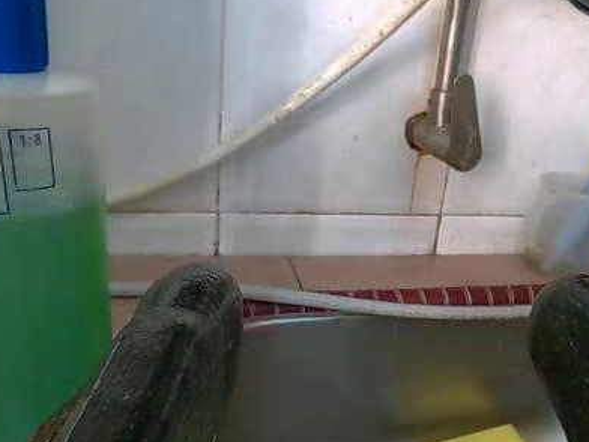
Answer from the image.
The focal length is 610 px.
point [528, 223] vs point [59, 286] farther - point [528, 223]
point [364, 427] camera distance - 19 in
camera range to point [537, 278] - 20 in
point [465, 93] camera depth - 16 in
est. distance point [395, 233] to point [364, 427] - 6 in
